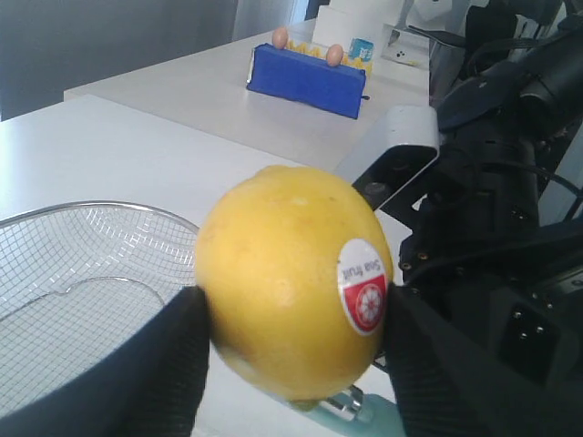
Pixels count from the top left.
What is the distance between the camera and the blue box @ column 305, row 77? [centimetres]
Close to 109.4 centimetres.
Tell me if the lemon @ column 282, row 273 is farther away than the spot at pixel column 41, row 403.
Yes.
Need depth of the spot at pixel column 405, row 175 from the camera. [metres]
Roughly 0.197 metres.
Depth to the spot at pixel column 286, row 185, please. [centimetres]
11.5 centimetres or so.
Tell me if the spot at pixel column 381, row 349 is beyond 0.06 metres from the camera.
Yes.
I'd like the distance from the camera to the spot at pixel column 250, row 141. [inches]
Estimated at 32.7 inches.
